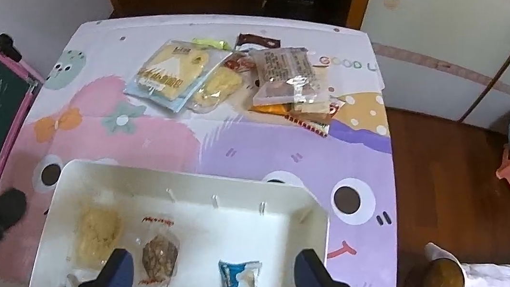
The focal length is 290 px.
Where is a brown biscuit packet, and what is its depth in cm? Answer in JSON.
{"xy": [159, 254], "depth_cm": 34.7}
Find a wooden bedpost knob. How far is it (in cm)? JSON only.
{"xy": [433, 285], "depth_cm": 39.8}
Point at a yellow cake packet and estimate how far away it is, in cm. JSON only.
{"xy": [98, 230], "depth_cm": 36.0}
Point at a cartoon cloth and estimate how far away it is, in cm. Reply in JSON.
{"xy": [165, 139], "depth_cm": 44.2}
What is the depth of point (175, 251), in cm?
36.2
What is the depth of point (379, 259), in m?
0.335
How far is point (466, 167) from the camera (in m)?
1.047
